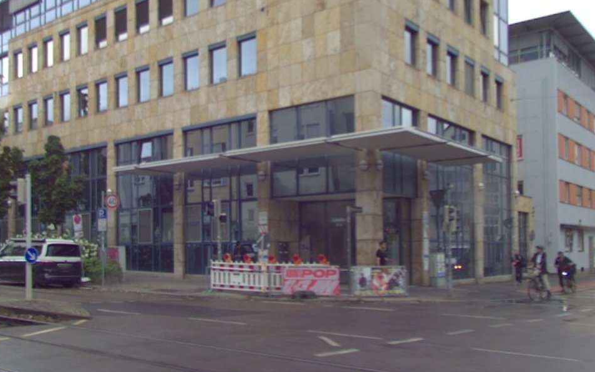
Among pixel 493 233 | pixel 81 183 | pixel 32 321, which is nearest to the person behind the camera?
pixel 32 321

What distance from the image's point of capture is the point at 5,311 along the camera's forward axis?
490 inches

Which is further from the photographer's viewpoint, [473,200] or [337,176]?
[473,200]

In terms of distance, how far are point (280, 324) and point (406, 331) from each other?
7.07ft

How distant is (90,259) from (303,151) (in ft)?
33.1

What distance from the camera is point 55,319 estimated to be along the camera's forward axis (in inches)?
421

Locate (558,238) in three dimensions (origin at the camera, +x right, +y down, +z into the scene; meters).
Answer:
(17.44, 3.54, 44.35)

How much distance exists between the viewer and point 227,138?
87.5 ft

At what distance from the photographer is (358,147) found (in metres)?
22.8

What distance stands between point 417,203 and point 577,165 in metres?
28.9

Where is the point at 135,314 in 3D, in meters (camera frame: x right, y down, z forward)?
(-3.28, 2.51, 12.15)

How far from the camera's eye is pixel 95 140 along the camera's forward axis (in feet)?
104

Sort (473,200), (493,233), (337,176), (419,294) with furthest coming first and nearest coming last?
(493,233)
(473,200)
(337,176)
(419,294)

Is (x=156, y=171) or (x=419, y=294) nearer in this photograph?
(x=419, y=294)

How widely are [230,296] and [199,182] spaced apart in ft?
30.6

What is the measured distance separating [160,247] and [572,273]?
694 inches

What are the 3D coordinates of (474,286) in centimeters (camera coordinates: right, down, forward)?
(697, 391, 2565)

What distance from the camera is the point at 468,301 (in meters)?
18.9

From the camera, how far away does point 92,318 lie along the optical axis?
1090 cm

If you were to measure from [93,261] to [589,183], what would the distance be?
4183 cm

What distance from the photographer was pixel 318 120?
2415 centimetres

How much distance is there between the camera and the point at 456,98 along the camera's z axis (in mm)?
29425

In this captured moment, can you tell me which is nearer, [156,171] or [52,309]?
[52,309]
